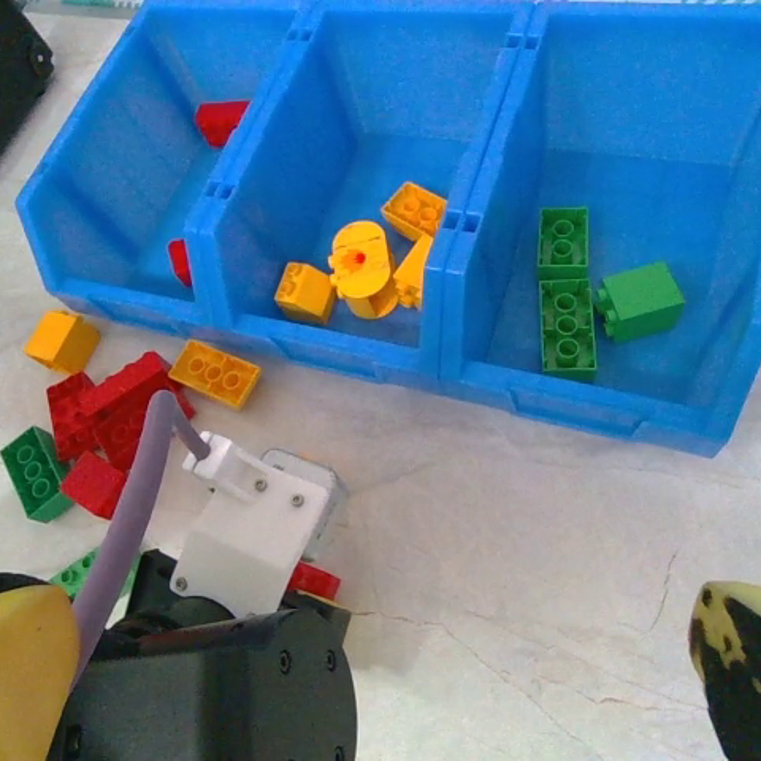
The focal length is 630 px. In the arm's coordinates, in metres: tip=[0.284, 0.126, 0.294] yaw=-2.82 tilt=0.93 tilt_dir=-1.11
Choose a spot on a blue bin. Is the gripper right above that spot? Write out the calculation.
Blue bin: at (332, 347)
Spot straight below the gripper: (477, 671)
Offset right in the image ≈ -0.071 m
Offset up in the image ≈ 0.181 m
Image right, in the arm's axes = (cos(yaw), sin(yaw)) = (cos(-2.82), sin(-2.82)) = (-0.949, -0.316)
Image up, in the arm's axes = (-sin(yaw), cos(yaw)) = (0.316, -0.949)
Move = offset right · image right + offset up · image up = -0.071 · (-0.949, -0.316) + 0.181 · (0.316, -0.949) = (0.125, -0.149) m
Target = tip + move = (0.284, 0.126) + (0.125, -0.149) = (0.409, -0.023) m
Length of the move = √(0.125² + (-0.149)²) = 0.194 m
Lined up (within 0.02 m)? 0.194 ≥ 0.02, so no
